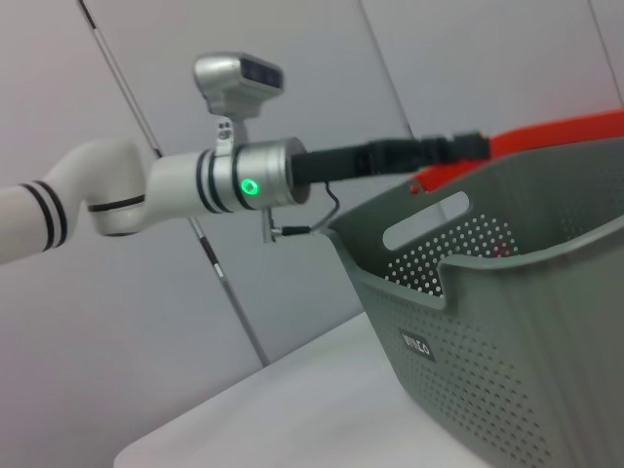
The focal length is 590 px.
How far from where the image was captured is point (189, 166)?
515 millimetres

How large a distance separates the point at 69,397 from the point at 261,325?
282 mm

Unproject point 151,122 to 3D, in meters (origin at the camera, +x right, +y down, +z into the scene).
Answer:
(-0.229, -0.156, 0.815)

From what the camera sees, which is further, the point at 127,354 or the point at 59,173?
the point at 127,354

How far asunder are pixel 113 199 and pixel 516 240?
0.439 meters

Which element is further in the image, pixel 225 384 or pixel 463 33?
pixel 225 384

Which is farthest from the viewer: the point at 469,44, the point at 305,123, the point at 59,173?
the point at 305,123

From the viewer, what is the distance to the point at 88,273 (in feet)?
2.673

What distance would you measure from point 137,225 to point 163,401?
40.6 cm

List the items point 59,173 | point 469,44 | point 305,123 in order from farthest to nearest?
1. point 305,123
2. point 469,44
3. point 59,173

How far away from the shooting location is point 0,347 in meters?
0.798

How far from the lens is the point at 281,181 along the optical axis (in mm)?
479

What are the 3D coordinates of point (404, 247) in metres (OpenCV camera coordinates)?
(0.096, 0.013, 0.657)

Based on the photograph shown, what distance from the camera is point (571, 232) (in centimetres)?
63.5

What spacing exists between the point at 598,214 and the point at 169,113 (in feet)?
1.822

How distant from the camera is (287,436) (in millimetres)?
661

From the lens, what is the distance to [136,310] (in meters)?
0.839

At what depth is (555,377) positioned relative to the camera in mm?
331

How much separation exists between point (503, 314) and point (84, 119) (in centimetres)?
64.7

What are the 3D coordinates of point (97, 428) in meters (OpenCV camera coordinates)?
(-0.313, 0.274, 0.847)

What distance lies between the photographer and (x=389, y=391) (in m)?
0.653

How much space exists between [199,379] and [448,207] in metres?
0.468

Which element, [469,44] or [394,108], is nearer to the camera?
[469,44]
